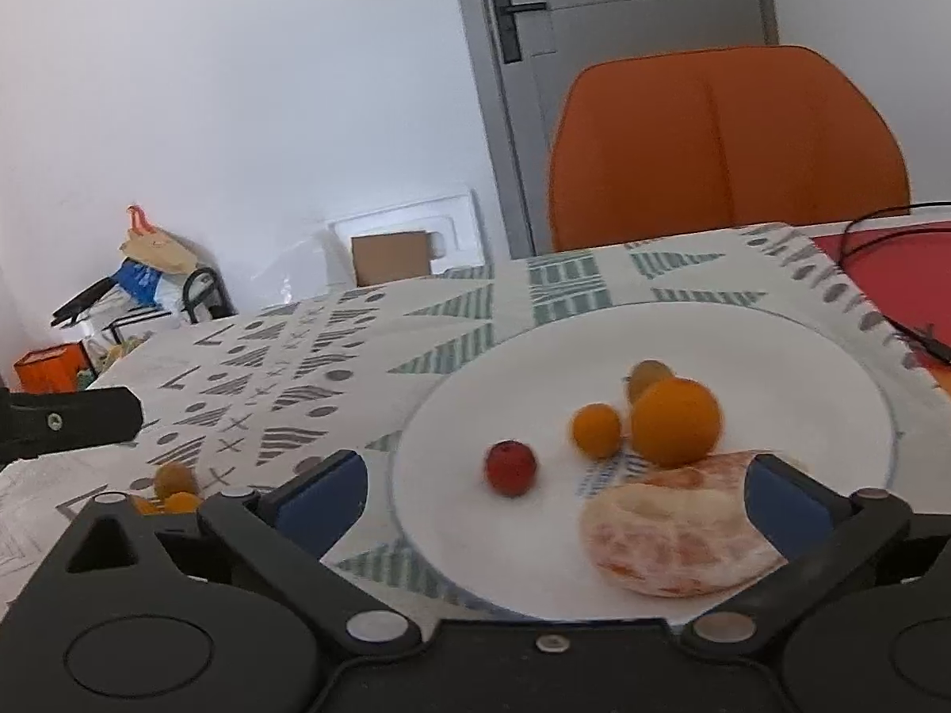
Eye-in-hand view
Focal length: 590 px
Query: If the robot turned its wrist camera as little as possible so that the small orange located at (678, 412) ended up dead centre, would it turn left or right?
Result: right
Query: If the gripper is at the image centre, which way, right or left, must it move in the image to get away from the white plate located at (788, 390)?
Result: left
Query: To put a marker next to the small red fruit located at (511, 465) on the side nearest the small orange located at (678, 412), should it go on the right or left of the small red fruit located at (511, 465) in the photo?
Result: right
